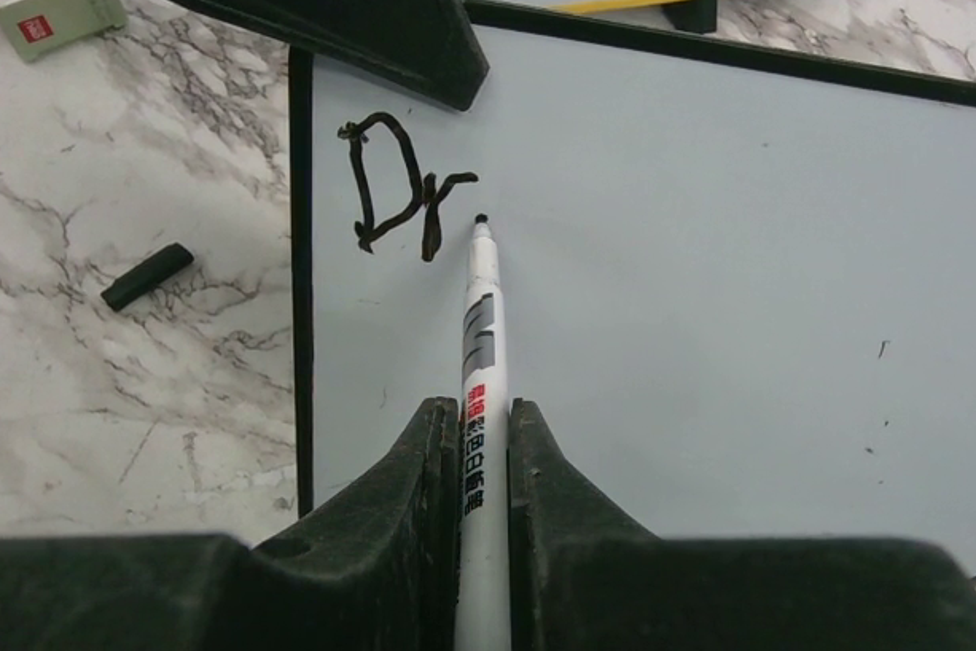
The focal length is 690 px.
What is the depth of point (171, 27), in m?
0.367
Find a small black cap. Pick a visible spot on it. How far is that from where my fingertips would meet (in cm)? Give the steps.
Where the fingertips would meet: at (487, 416), depth ≈ 14.9 cm
Small black cap: at (147, 274), depth ≈ 31.2 cm
Forward = object depth - fingertip depth = 31.2 - 14.9 = 16.3 cm
Right of the fingertips ≈ -16.1 cm
Down from the fingertips ≈ -4.3 cm
Distance = √(forward² + right² + down²) = √(16.3² + (-16.1)² + (-4.3)²) = 23.3 cm
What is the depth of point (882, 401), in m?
0.240
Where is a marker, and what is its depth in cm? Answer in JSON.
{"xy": [476, 323], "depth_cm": 15.7}
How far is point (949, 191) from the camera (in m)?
0.195
